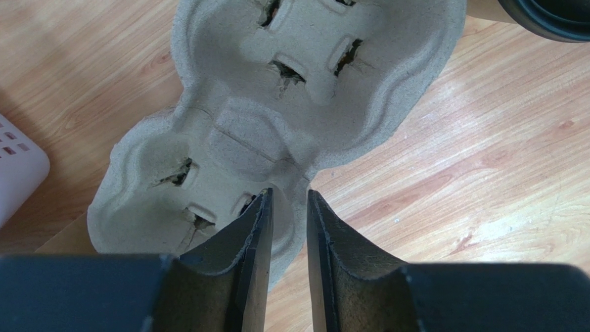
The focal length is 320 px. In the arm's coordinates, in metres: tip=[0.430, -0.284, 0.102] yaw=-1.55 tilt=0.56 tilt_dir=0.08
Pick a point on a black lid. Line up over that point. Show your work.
Black lid: at (554, 3)
Going straight down, the gripper lands at: (290, 192)
Offset right in the image ≈ 0.093 m
Offset up in the image ≈ 0.082 m
Image right, in the arm's axes = (cos(yaw), sin(yaw)) = (cos(-1.55), sin(-1.55)) = (0.021, -1.000)
Image up, in the arm's axes = (-sin(yaw), cos(yaw)) = (1.000, 0.021)
Move = offset right × image right + offset up × image up = 0.093 × (0.021, -1.000) + 0.082 × (1.000, 0.021) = (0.084, -0.091) m
Goal = tip + move = (0.430, -0.284) + (0.084, -0.091) = (0.514, -0.375) m
Distance to move = √(0.084² + (-0.091)²) = 0.124 m
Already lined up (within 0.02 m)? 0.124 ≥ 0.02, so no
